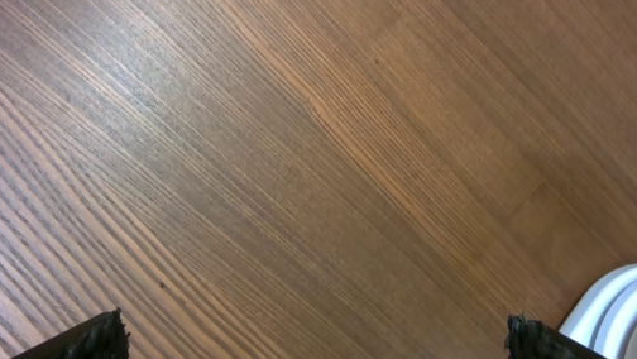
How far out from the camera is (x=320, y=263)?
264 mm

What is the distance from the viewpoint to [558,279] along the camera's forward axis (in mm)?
303

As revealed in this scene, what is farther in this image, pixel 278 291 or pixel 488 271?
pixel 488 271

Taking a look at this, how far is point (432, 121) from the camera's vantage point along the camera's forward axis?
29.1 cm

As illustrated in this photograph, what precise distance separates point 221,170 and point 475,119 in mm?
185

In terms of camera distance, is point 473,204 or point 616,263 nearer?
point 473,204

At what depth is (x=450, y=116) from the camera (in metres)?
0.295

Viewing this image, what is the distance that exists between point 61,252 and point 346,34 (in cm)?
22.2

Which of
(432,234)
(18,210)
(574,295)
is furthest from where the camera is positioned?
(574,295)

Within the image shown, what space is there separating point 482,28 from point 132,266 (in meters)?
0.292

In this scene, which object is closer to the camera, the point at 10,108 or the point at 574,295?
the point at 10,108

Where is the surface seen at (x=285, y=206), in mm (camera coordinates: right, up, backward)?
(-21, -18, -262)

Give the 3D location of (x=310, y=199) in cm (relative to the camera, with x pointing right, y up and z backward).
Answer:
(-0.5, -1.3, -26.6)

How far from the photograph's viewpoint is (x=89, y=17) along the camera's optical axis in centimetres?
24.6

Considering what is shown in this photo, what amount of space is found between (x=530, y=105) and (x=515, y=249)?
0.111m

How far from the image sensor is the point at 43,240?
0.230 meters

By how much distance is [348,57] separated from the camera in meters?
0.281

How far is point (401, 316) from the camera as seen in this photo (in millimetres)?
273

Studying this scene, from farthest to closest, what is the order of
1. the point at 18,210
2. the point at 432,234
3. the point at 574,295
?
1. the point at 574,295
2. the point at 432,234
3. the point at 18,210

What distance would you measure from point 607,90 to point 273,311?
12.44 inches

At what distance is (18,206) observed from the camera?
22.9 cm

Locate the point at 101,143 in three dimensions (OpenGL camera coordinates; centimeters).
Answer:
(-12.6, 2.1, -24.1)

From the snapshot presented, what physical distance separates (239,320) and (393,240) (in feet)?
0.369
